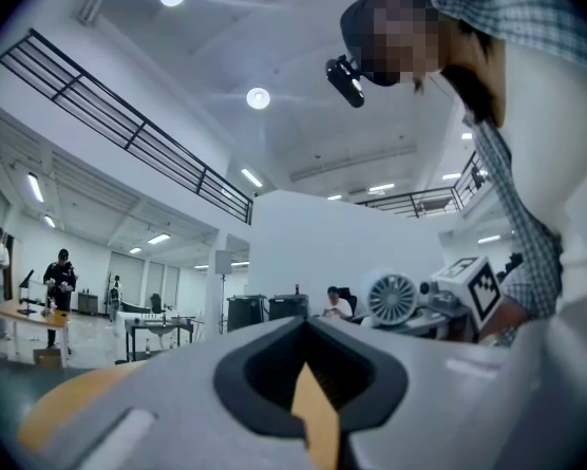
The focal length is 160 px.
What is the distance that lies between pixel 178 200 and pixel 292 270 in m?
2.174

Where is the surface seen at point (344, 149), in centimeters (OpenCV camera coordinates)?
(155.7, -263.9, 444.7)

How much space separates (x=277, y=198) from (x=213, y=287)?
7.314 ft

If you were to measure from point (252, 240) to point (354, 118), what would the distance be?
395.5 cm

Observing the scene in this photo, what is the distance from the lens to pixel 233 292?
4.978 metres

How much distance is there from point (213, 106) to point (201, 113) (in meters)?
0.349

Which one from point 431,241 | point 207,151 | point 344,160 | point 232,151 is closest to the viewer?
point 431,241

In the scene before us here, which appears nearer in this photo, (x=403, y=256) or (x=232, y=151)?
(x=403, y=256)

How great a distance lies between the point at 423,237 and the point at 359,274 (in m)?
1.214

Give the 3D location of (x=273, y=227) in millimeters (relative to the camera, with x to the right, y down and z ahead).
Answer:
(-398, -153, 3230)

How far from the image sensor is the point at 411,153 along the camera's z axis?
4228mm

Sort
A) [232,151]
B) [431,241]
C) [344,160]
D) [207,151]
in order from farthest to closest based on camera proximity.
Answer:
[344,160]
[232,151]
[207,151]
[431,241]

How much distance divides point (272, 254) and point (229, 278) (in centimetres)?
306.0

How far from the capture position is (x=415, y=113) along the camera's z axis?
295.6cm

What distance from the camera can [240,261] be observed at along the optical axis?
4981 mm

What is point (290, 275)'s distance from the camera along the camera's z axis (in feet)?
8.971

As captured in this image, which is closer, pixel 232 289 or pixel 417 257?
pixel 417 257

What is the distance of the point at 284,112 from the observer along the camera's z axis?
332.6cm

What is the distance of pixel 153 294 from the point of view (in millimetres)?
3979

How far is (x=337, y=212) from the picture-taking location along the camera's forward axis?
282.0 centimetres

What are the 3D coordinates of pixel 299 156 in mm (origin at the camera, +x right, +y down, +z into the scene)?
(177, -2461, 4733)

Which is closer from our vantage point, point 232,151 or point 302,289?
point 302,289

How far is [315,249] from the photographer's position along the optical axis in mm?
2732
